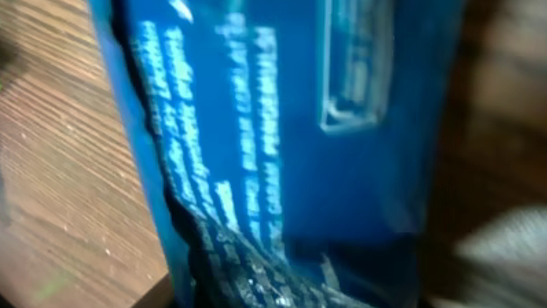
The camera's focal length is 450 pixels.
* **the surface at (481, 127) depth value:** 7.0cm.
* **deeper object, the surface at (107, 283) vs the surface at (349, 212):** The surface at (107, 283).
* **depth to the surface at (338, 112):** 5.6cm.
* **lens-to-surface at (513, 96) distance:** 6.4cm.
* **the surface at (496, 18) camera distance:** 6.0cm.
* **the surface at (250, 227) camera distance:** 6.7cm.
